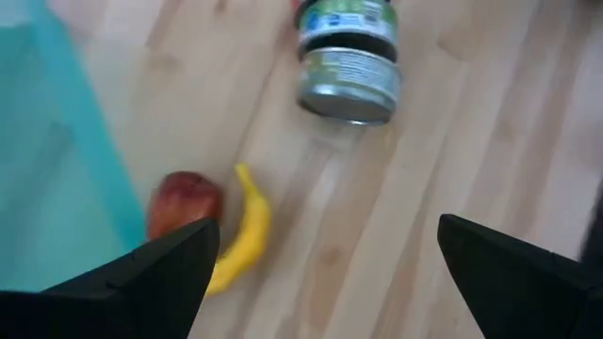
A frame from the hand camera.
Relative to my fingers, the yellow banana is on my left.
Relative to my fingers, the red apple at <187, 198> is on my left.
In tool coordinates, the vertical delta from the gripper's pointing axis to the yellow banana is 93 mm down.
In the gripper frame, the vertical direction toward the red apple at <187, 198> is down.
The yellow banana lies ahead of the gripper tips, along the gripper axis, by 116 mm.
